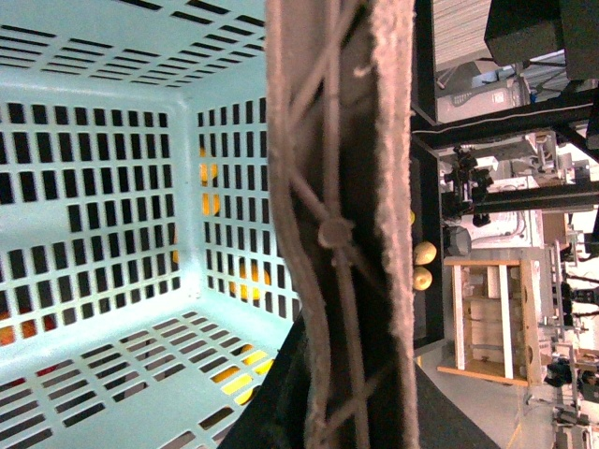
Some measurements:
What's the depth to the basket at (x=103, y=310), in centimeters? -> 31.4 centimeters.
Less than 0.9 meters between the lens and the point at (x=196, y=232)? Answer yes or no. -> Yes.
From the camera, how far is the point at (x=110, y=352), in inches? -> 11.8 inches.
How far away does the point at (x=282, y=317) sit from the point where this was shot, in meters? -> 0.310 meters.
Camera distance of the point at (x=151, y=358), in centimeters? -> 29.2 centimeters.
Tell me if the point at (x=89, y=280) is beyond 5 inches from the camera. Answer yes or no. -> Yes.
